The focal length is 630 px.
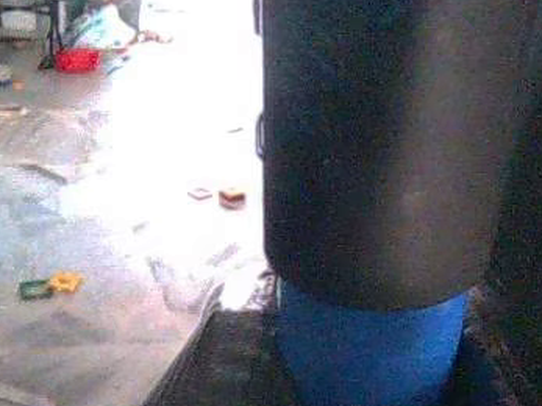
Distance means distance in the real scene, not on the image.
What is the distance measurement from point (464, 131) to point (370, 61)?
0.011 meters

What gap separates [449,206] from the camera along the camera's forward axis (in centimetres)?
6.1

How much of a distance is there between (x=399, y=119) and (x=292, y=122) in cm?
1.0

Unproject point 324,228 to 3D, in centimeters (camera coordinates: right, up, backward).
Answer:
(0.5, -0.3, -6.2)

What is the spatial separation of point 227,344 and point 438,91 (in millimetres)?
36

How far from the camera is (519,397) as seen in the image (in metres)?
0.063

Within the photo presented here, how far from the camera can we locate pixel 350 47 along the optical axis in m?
0.058

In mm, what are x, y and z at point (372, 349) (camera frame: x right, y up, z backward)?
(11, -15, -64)

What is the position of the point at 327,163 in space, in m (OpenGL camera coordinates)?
(0.005, 0.004, -0.061)

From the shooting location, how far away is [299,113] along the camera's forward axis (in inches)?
2.43

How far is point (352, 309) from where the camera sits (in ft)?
0.204

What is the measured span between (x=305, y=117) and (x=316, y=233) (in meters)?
0.011

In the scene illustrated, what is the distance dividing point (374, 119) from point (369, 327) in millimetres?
21

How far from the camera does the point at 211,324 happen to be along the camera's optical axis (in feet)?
0.249

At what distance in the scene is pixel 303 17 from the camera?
0.196 feet

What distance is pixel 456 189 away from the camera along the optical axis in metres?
0.061

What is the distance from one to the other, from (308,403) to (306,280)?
0.016 metres

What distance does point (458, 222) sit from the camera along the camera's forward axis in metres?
0.062
